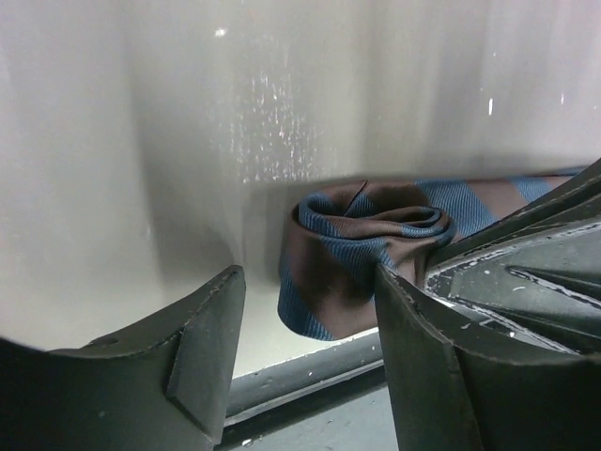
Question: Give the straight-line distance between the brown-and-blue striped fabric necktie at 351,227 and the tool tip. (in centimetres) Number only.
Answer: 2.7

